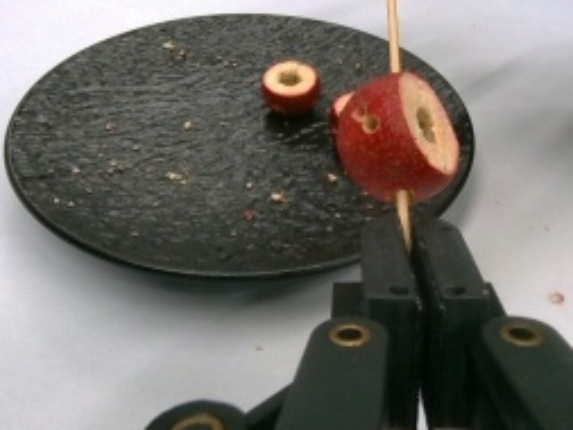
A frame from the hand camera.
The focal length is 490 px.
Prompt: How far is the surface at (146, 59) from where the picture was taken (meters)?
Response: I'd estimate 0.282 m.

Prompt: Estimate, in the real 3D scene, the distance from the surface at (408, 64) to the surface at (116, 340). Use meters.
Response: Approximately 0.206 m.

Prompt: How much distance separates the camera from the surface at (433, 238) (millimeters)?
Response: I'd say 93 mm.

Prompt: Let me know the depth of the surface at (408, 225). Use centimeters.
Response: About 10.5 cm.

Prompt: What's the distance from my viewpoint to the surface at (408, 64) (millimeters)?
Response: Looks like 275 mm.

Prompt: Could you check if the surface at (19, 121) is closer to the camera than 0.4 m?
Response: yep

